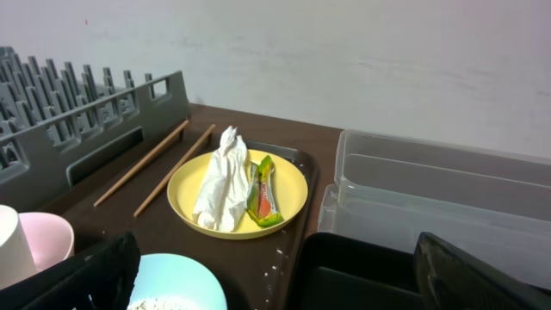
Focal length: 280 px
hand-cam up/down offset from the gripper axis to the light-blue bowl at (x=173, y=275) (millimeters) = down by 123
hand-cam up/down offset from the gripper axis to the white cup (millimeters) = down by 87
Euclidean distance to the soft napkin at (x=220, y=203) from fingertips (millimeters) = 255
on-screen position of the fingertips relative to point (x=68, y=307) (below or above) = above
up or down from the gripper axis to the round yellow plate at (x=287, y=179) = down
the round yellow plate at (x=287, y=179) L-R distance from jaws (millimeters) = right by 20
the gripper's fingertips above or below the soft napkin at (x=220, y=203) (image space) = below
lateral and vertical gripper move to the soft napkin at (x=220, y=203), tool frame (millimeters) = left by 65, then down by 125
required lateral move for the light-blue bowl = left
